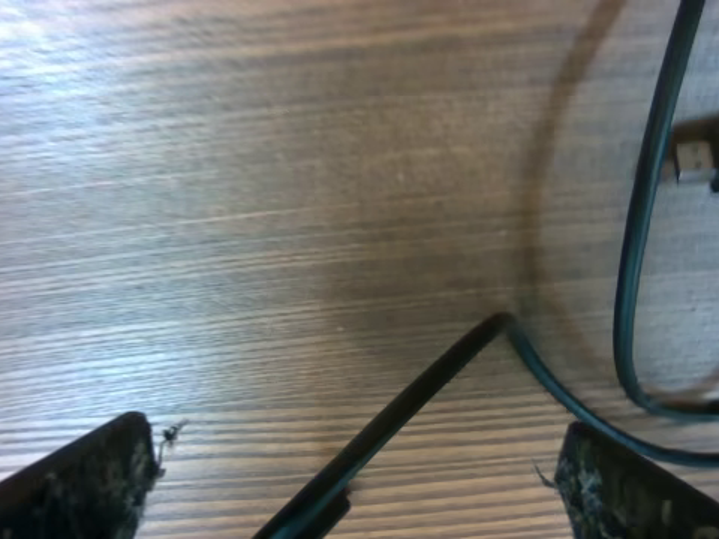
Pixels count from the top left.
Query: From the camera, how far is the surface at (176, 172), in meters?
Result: It's about 0.150 meters away.
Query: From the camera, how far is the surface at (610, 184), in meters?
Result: It's about 0.156 meters away.
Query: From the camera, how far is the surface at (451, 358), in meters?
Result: It's about 0.177 meters away.
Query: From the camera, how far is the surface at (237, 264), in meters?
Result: It's about 0.162 meters away.
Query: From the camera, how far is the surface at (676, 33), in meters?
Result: It's about 0.139 meters away.
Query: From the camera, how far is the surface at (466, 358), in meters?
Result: It's about 0.177 meters away.
